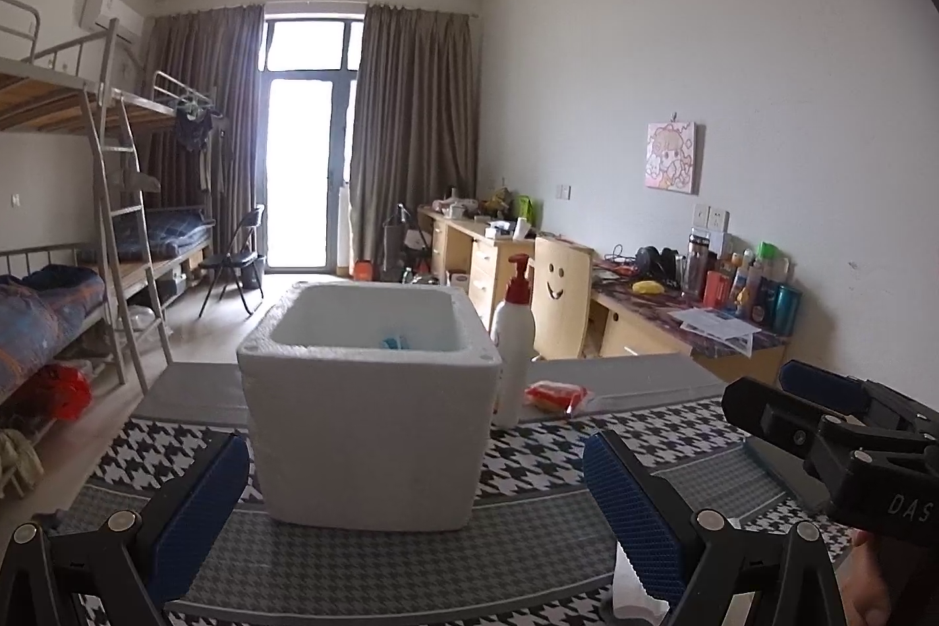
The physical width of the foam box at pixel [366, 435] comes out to 16.4 cm.
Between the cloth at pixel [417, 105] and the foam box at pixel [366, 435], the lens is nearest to the foam box.
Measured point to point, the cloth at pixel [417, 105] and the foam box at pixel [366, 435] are 380.6 cm apart.
